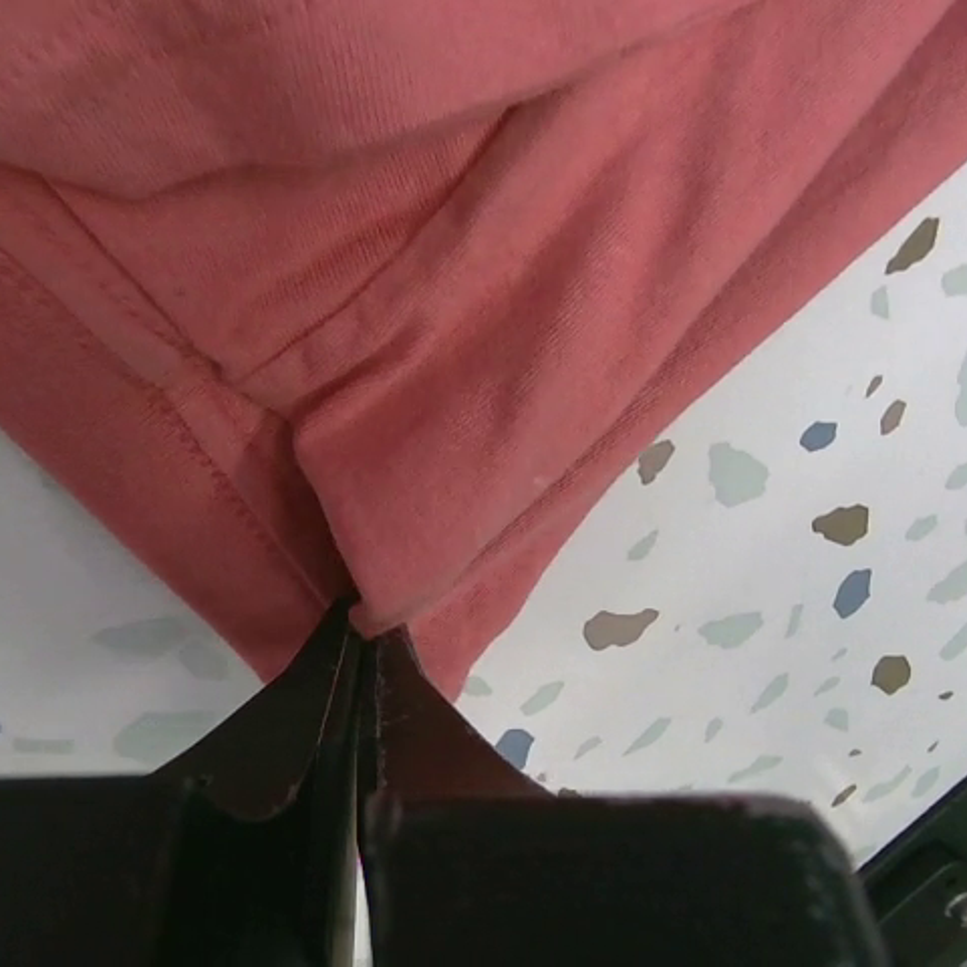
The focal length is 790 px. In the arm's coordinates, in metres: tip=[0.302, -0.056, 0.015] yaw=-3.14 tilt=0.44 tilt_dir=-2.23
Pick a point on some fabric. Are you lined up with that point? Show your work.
Fabric: at (341, 287)
Going straight down, the gripper lands at: (358, 599)
Offset right in the picture ≈ -0.003 m
Offset up in the picture ≈ 0.061 m
Picture right, in the arm's axes = (cos(yaw), sin(yaw)) = (cos(-3.14), sin(-3.14)) = (-1.000, -0.002)
Picture up, in the arm's axes = (-sin(yaw), cos(yaw)) = (0.002, -1.000)
Move = offset right × picture right + offset up × picture up = -0.003 × (-1.000, -0.002) + 0.061 × (0.002, -1.000) = (0.003, -0.061) m
Goal = tip + move = (0.302, -0.056) + (0.003, -0.061) = (0.305, -0.117) m
Length of the move = √(0.003² + (-0.061)²) = 0.061 m
Lined up (within 0.02 m)? 0.061 ≥ 0.02, so no
